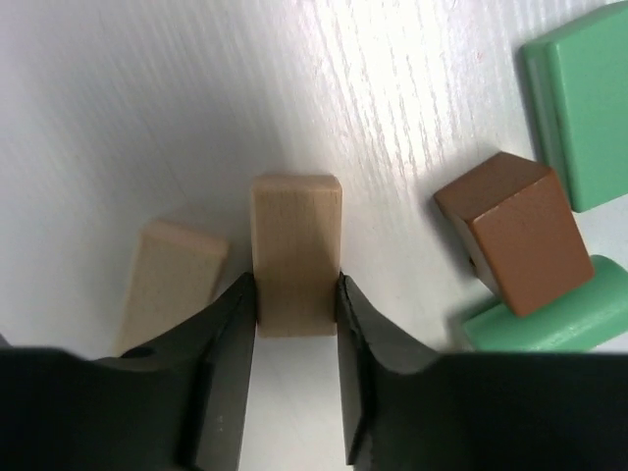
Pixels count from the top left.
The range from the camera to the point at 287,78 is 4.8 inches.
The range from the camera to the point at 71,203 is 5.2 inches.
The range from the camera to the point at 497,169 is 5.1 inches.
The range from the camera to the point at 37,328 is 5.9 inches.
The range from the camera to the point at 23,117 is 4.8 inches.
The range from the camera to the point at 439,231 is 5.8 inches.
